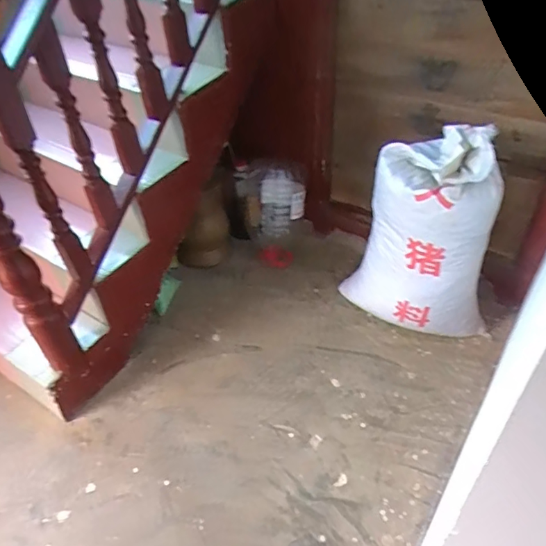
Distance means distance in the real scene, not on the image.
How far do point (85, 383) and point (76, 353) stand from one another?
148mm

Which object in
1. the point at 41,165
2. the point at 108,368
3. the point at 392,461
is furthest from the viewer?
the point at 108,368

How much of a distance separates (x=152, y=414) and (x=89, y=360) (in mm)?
244

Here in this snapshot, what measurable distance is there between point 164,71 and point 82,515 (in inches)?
46.46

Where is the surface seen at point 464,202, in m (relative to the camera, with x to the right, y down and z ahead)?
(0.495, -0.182, 1.254)

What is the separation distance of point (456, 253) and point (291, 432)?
0.691 meters

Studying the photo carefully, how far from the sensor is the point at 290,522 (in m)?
1.232

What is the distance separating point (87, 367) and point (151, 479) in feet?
1.186

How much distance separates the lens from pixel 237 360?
1.596 m

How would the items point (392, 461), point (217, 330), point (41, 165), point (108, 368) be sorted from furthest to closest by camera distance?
point (217, 330), point (108, 368), point (392, 461), point (41, 165)

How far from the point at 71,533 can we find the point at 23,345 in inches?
20.82

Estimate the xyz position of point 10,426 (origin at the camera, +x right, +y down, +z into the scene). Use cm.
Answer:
(-76.6, 44.9, 141.6)

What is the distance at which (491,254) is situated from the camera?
1.549 metres

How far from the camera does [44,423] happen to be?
1.408 meters

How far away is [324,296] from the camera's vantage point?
1.783 metres

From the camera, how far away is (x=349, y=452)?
1.346 m

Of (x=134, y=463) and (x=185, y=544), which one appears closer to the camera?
(x=185, y=544)

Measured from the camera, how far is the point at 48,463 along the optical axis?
135.0cm

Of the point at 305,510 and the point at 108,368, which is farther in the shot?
the point at 108,368

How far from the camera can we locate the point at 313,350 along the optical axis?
1.604m

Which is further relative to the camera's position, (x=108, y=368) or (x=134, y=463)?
(x=108, y=368)

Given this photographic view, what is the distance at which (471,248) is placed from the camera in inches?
53.51

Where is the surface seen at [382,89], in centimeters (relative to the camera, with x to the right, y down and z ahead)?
(35.0, -58.8, 155.2)
